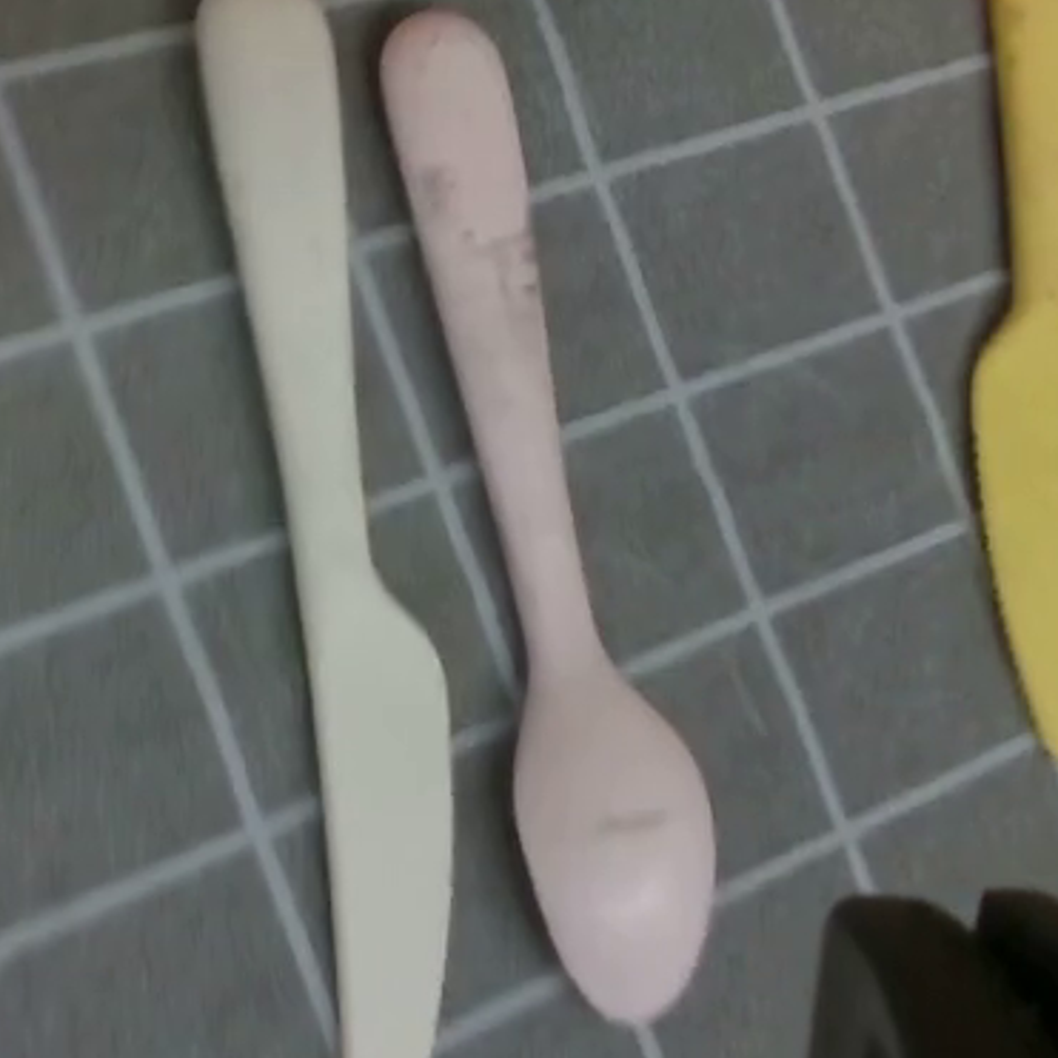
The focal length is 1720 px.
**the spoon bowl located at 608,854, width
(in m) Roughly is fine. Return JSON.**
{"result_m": 0.03}

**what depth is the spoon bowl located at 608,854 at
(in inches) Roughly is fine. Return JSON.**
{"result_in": 10}

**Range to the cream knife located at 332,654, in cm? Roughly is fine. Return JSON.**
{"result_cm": 26}

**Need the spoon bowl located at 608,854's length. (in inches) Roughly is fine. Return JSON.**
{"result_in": 2}

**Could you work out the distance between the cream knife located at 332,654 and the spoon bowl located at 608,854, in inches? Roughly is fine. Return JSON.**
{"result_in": 2}

